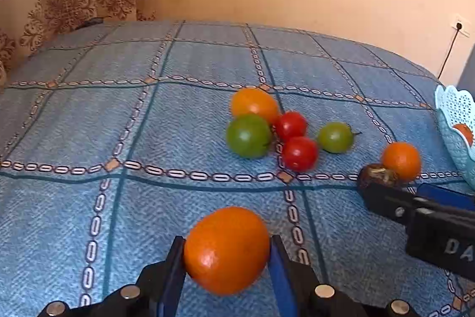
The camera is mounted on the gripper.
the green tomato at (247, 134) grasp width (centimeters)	3
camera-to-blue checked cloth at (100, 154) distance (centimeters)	18
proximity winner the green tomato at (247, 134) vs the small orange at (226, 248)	small orange
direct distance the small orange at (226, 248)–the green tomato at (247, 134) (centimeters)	10
